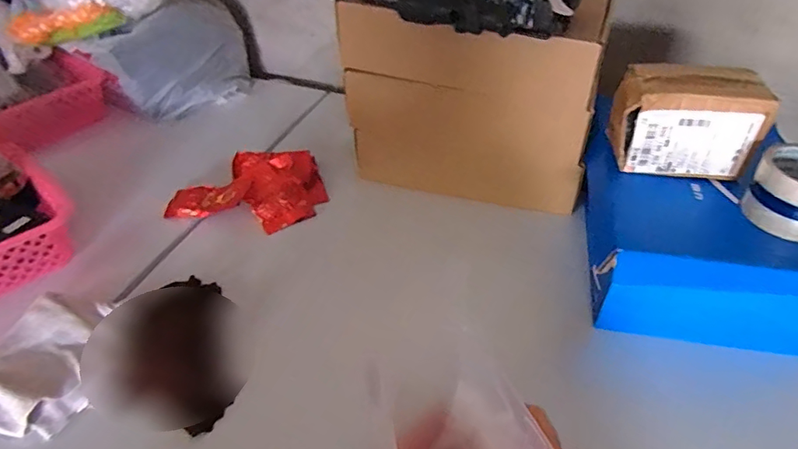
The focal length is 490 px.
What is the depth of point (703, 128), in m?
0.51
